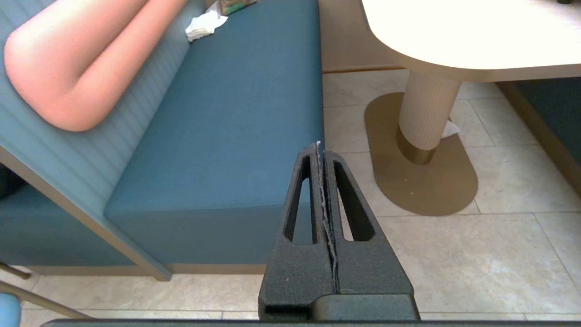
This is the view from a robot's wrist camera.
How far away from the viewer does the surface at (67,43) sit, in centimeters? The surface at (67,43) sits about 56 centimeters away.
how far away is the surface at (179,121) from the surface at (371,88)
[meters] roughly 1.09 meters
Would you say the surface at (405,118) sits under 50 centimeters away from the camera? no
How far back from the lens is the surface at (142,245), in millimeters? Looks like 805 millimeters.
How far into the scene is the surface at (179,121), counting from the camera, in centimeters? The camera is 86 centimeters from the surface at (179,121).
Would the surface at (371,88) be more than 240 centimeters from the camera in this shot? no
